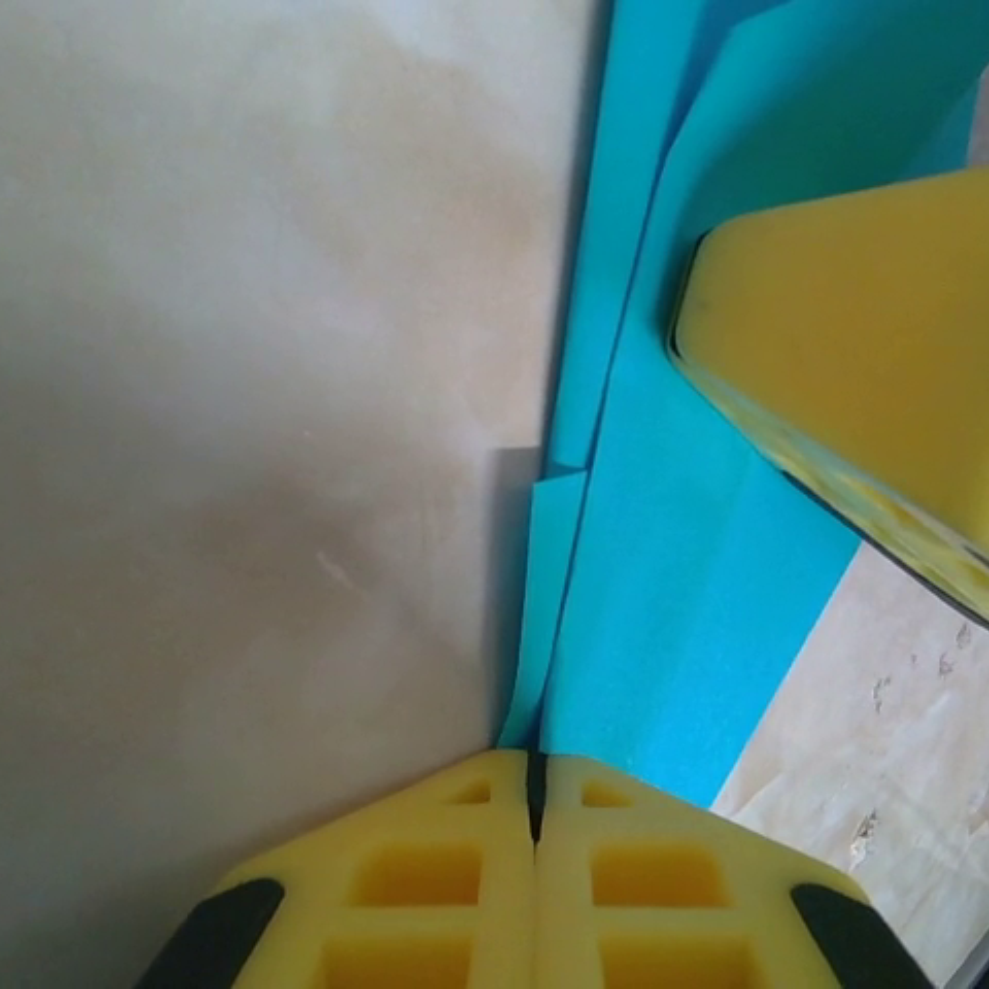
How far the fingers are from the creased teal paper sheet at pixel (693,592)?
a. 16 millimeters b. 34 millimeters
b.
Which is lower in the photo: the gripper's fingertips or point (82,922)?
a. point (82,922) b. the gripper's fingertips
a.
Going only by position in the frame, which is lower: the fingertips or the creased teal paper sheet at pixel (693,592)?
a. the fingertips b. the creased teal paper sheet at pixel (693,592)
a.
